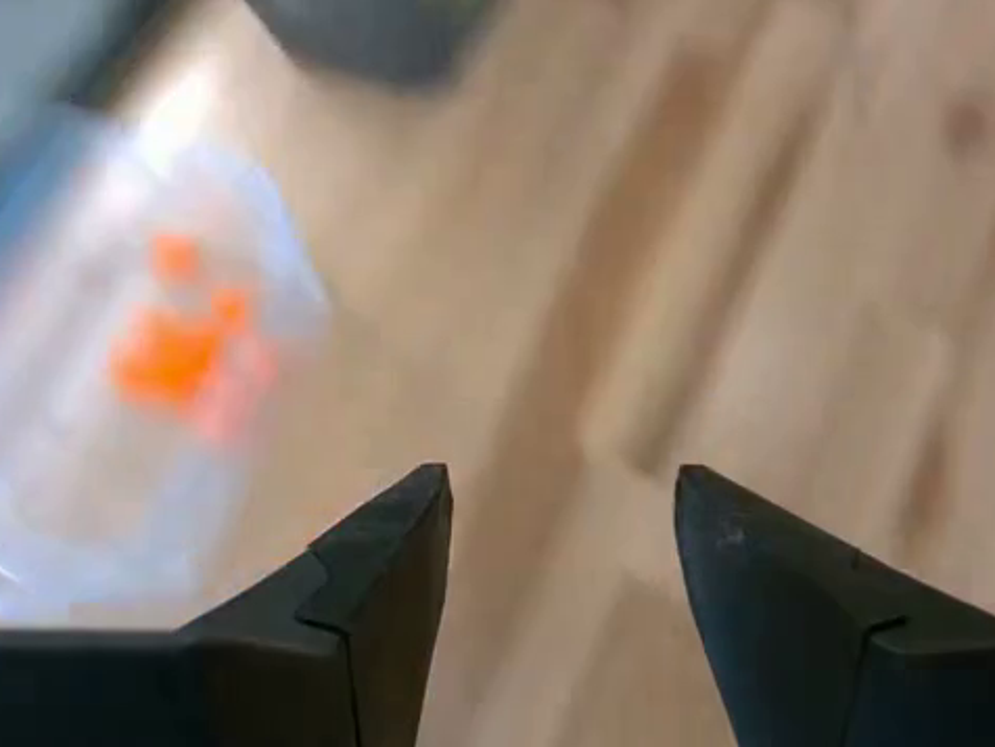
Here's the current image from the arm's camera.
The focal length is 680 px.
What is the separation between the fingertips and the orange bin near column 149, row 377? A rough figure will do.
0.32 m
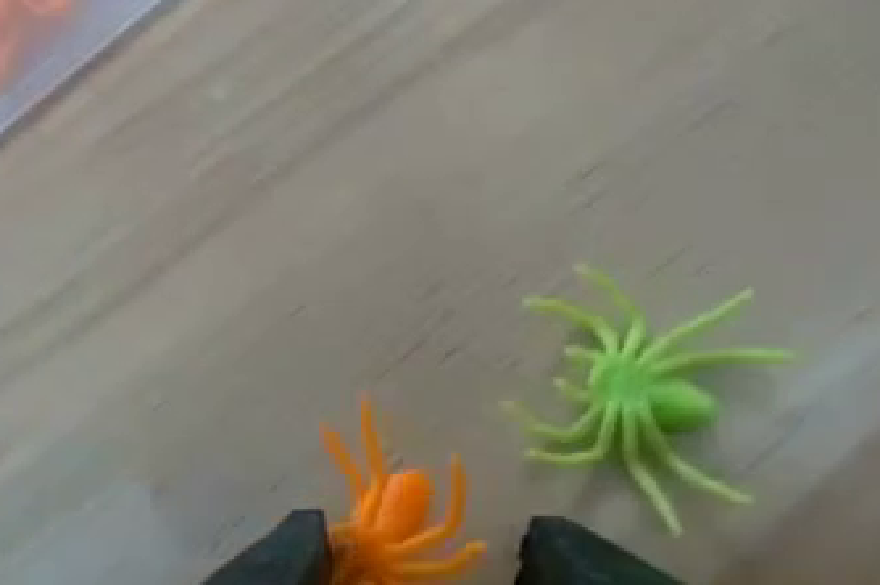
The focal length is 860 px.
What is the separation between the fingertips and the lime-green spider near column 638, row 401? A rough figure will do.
0.03 m
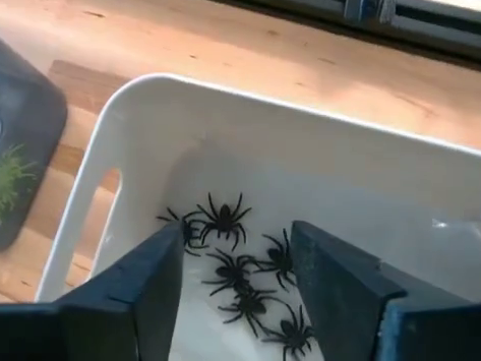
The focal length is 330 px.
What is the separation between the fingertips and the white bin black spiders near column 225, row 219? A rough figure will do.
0.08 m
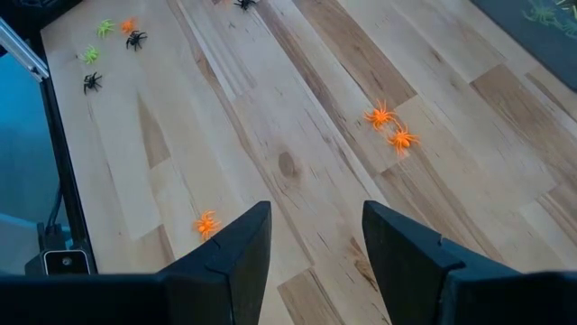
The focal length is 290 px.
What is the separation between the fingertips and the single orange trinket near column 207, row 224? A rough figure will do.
0.24 m
